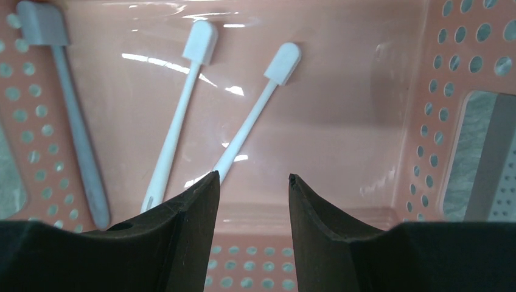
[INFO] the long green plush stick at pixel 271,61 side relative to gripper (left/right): no long green plush stick in view
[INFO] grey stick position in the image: 76,121
